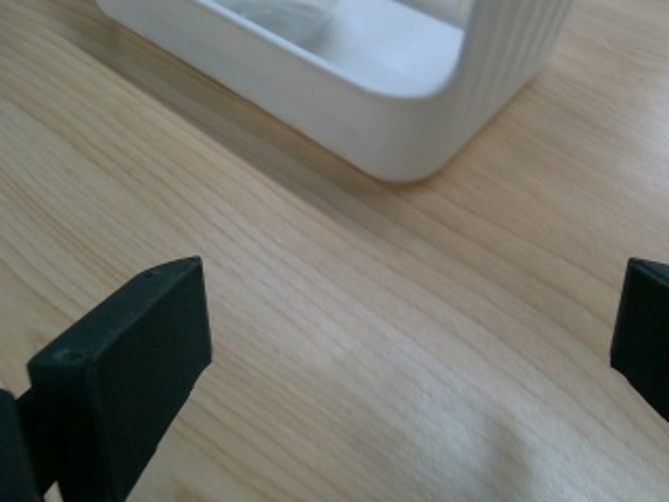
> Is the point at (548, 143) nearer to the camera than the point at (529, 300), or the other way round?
point at (529, 300)
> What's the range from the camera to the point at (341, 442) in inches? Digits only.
5.1
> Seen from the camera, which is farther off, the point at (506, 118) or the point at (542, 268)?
point at (506, 118)
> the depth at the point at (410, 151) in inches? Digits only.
6.0
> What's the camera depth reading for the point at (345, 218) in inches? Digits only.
6.8
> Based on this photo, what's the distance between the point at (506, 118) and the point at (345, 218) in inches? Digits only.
3.6
